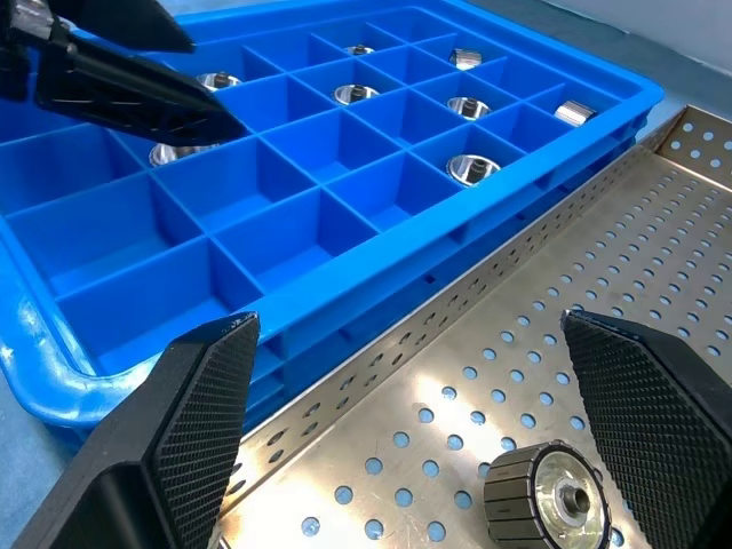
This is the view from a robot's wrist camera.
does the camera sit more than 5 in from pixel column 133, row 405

Nope.

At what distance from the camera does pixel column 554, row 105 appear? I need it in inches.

Approximately 12.9 in.

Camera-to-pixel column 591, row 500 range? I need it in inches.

Approximately 5.8 in.

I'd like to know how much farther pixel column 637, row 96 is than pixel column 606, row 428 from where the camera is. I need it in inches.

Approximately 7.9 in.

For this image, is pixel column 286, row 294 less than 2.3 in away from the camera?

Nope.

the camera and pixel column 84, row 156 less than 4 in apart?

Nope.

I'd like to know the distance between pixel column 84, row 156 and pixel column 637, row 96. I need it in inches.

Approximately 12.7 in.

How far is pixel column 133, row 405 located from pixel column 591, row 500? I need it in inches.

Approximately 5.8 in.

